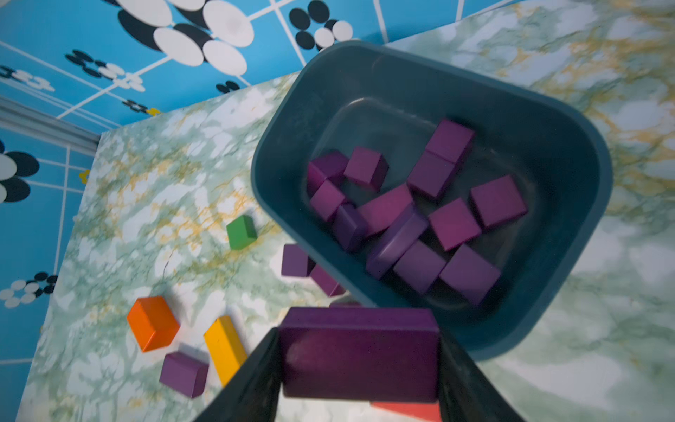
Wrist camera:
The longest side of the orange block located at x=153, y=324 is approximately 0.064 m.
